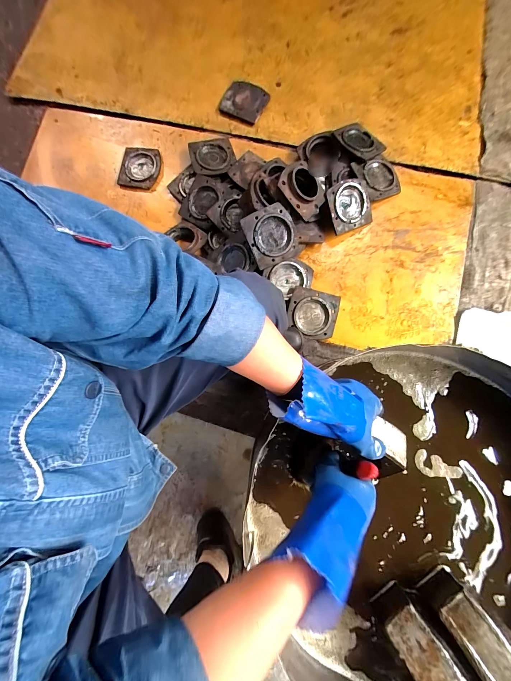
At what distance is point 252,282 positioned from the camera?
14.46 inches

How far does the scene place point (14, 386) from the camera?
0.17 m

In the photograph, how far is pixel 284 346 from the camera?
0.33 m

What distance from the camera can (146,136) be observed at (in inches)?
54.19

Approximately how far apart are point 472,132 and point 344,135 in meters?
0.50

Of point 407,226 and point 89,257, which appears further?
point 407,226

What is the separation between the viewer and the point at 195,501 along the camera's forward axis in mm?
777

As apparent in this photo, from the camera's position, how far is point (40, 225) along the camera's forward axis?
0.557ft

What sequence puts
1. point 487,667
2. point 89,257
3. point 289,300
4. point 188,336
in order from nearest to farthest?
point 89,257
point 188,336
point 487,667
point 289,300

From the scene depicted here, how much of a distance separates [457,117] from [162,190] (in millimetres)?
1246

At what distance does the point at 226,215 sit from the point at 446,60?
128.0cm

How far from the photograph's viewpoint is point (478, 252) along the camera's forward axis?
3.062ft

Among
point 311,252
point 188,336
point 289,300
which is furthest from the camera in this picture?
point 311,252

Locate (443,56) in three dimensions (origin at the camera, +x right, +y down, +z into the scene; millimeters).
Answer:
(849, -1281, 1205)

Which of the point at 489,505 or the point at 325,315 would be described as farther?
the point at 325,315

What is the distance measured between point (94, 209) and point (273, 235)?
686 mm

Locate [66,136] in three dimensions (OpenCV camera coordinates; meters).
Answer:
(-0.985, -1.064, 1.393)

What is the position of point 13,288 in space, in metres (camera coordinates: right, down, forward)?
(-0.145, -0.031, 0.160)

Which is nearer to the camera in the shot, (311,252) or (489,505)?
(489,505)

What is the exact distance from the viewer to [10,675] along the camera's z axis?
15.6 cm

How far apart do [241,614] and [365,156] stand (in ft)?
4.27

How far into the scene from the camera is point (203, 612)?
25.1 centimetres

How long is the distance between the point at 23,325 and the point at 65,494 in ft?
0.44
